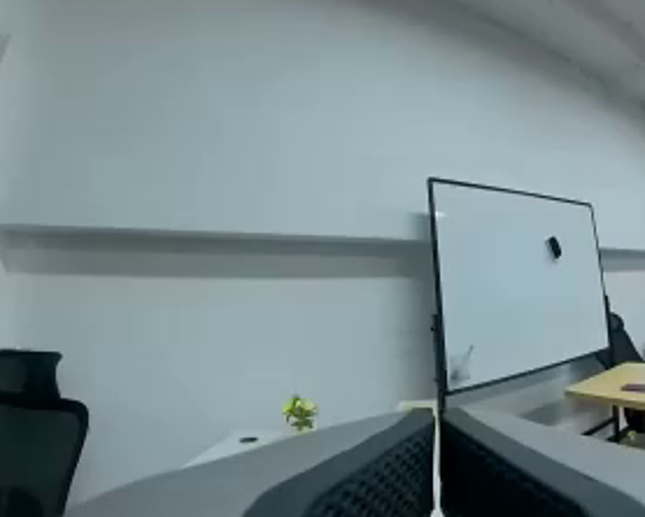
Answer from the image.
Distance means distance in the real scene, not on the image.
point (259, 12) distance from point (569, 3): 2.06 m
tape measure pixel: not visible
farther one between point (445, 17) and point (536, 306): point (445, 17)
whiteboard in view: yes
